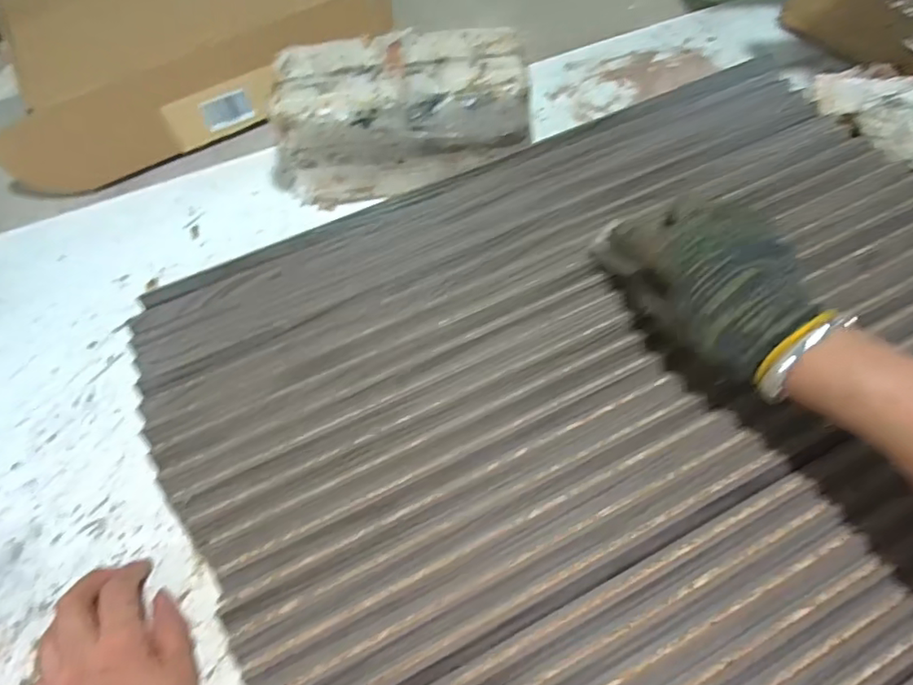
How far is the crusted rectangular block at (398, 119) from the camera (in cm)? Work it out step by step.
Edges: (270, 122), (528, 83)
Physical size ≈ 24.9 cm
Apparent size = √((528 − 270)² + (122 − 83)²) = 261 px
Focal length ≈ 560 px
Distance = focal length × physical size ÷ apparent size = 560 × 24.9 ÷ 261 = 53.4 cm
